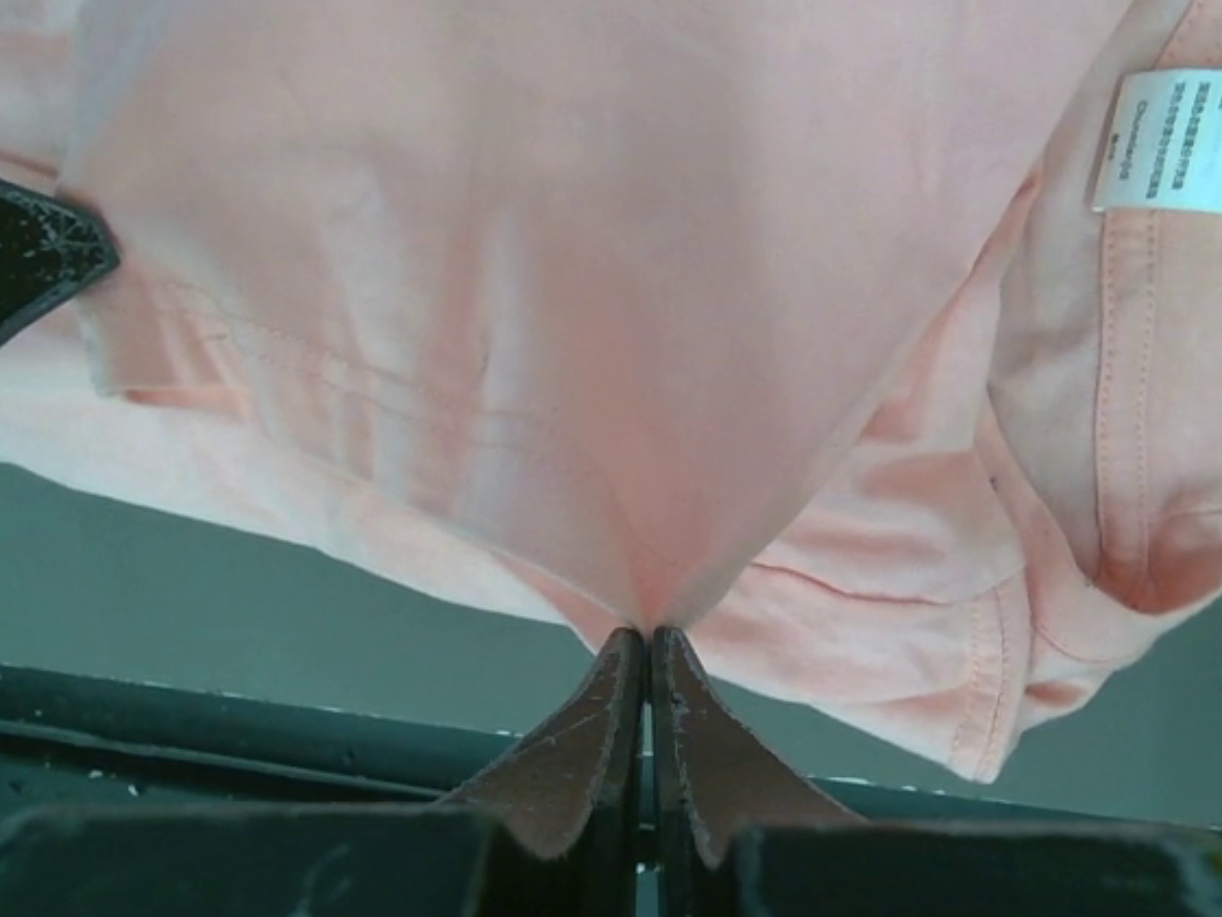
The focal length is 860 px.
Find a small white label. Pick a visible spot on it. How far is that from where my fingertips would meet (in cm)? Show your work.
Where the fingertips would meet: pixel (649, 646), depth ≈ 14.9 cm
Small white label: pixel (1210, 144), depth ≈ 15.7 cm
Ahead = object depth - fingertip depth = 15.7 - 14.9 = 0.8 cm
Right of the fingertips ≈ 10.4 cm
Down from the fingertips ≈ -9.2 cm
Distance = √(ahead² + right² + down²) = √(0.8² + 10.4² + (-9.2)²) = 13.9 cm
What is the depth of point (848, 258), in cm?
17.3
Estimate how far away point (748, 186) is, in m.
0.173
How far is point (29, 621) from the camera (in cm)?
29.1
